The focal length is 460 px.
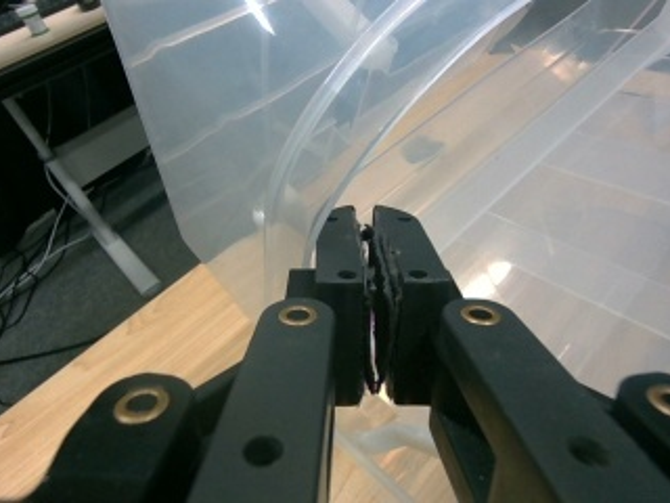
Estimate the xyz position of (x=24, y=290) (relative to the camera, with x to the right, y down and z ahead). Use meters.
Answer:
(-1.084, 0.135, 1.562)

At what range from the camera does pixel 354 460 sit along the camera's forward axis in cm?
28.6

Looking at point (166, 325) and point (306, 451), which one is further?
point (166, 325)

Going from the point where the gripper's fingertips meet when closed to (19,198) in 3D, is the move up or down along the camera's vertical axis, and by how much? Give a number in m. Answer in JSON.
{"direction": "up", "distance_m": 0.208}

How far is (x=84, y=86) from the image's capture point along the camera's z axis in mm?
1650

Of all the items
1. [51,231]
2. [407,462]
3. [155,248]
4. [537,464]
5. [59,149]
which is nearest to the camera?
[537,464]

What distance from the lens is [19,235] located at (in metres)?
1.774

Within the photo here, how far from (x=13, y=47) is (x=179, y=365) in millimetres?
958

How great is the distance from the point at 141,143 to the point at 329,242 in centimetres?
169.4

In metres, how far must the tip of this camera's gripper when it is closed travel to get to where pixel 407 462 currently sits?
0.213

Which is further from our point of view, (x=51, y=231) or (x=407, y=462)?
(x=51, y=231)

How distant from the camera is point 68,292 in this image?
1514 millimetres

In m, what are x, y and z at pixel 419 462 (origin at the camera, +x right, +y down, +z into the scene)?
(0.052, 0.129, 0.278)

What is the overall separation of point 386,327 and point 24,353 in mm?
1604

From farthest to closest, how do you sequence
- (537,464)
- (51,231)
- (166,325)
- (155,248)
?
(51,231), (155,248), (166,325), (537,464)

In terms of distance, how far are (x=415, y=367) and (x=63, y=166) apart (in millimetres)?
1627

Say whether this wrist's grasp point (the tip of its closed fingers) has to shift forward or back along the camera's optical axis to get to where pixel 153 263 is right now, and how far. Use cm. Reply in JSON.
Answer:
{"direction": "forward", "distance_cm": 142.9}

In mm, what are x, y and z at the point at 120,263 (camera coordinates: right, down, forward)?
(-723, 39, 1518)

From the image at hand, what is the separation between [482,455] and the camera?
7.3 cm

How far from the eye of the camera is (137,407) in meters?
0.061

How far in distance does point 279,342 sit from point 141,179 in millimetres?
2068

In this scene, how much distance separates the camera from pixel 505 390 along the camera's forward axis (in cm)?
6.0

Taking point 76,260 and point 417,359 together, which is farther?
point 76,260

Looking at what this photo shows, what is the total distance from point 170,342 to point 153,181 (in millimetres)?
1686

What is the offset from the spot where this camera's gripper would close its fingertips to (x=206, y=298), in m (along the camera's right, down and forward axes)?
(-0.128, 0.041, 0.306)

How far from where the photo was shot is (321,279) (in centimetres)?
8.7

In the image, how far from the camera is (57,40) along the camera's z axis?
0.917m
